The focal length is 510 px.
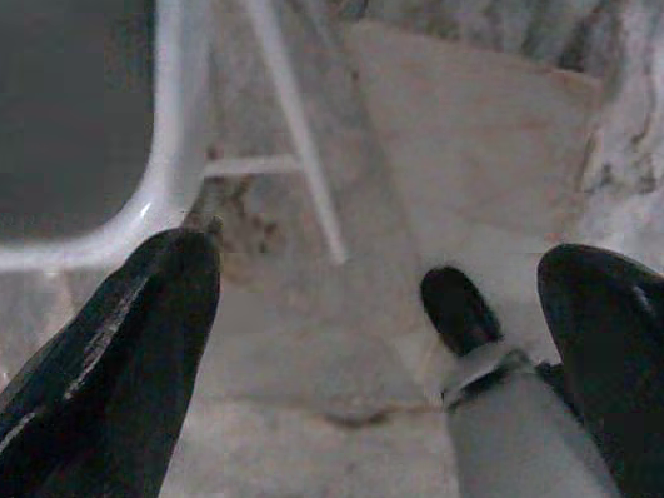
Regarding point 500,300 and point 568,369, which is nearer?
point 568,369

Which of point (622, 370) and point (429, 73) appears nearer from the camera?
point (622, 370)

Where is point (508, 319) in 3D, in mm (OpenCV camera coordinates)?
(217, 87, 619)

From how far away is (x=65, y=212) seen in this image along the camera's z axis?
9.58 inches

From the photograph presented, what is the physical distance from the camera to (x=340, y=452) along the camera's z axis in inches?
25.79

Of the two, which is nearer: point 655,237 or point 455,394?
point 455,394

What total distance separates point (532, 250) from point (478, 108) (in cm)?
18.8

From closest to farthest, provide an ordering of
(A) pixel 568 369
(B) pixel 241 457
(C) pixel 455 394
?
(A) pixel 568 369
(C) pixel 455 394
(B) pixel 241 457

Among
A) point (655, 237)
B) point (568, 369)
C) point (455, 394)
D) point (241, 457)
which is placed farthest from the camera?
point (241, 457)

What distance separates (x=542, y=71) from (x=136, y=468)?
650 millimetres

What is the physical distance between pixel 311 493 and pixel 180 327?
0.652m

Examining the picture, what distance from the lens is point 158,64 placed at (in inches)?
9.50

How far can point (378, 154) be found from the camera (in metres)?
0.635

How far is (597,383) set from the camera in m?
0.081

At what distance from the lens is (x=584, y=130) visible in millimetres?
597

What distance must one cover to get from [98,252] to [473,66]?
1.708 feet

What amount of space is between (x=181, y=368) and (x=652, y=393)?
7.0 cm

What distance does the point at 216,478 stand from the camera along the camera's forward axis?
681mm

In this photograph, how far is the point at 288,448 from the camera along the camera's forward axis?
66.6 centimetres

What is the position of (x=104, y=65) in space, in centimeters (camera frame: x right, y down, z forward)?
(-10.9, -8.8, 24.3)

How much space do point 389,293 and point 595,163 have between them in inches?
11.66

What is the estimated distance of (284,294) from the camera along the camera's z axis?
26.03 inches

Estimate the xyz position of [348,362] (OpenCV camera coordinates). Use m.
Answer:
(0.021, 0.144, 0.651)
